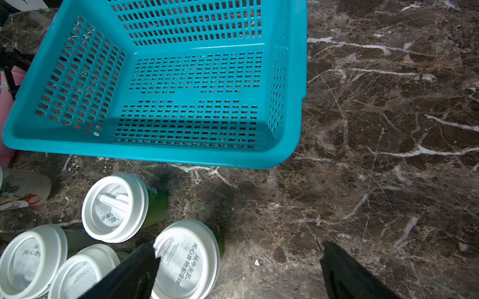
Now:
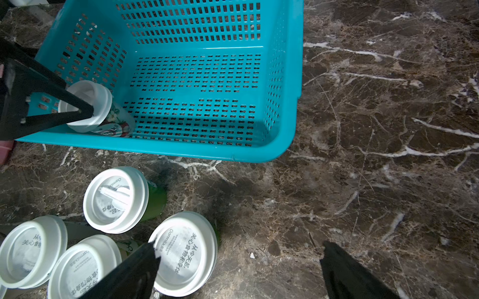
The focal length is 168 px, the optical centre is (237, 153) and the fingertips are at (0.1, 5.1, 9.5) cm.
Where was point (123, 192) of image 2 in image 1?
[122, 200]
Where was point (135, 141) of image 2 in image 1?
[134, 148]
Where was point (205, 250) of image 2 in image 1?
[207, 259]
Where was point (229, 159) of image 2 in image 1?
[229, 165]
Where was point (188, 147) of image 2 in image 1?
[188, 153]
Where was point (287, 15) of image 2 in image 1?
[289, 10]
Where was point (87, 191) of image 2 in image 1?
[86, 199]
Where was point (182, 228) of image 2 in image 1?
[183, 237]
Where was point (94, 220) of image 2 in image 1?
[93, 229]
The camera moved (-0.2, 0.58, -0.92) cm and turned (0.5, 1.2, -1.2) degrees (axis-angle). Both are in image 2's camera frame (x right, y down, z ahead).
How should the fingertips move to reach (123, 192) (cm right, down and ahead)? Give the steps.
Match in image 1: (122, 200)
Lens distortion: small
Corrected for the turn = (122, 200) rotated by (-0.5, -1.2, 1.2) degrees = (115, 200)
Parallax in x = 115 − 123 = -8 px, too small to triangulate
Depth by eye ≈ 19.9 cm
Right of the camera ≈ -13.4 cm
Down from the camera ≈ 4.3 cm
From the fingertips = (right, down, depth) − fingertips = (-13.4, 4.3, 19.9) − (0.1, 5.1, 9.5) = (-13.5, -0.8, 10.4) cm
Between the fingers? no
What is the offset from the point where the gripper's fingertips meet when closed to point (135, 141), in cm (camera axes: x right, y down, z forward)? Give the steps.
Match in image 1: (134, 148)
Lens distortion: small
Corrected for the turn = (134, 148) rotated by (-0.5, -1.2, 1.2) degrees = (129, 147)
Parallax in x = 129 − 135 = -6 px, too small to triangulate
Depth by eye ≈ 17.1 cm
Right of the camera = (x − centre x) × depth ÷ focal length = (135 − 237) × 17.1 ÷ 168 = -10.4 cm
Down from the camera = (y − centre y) × depth ÷ focal length = (141 − 153) × 17.1 ÷ 168 = -1.2 cm
From the fingertips = (right, down, depth) − fingertips = (-10.4, -1.2, 17.1) − (0.1, 5.1, 9.5) = (-10.5, -6.3, 7.6) cm
Between the fingers? no
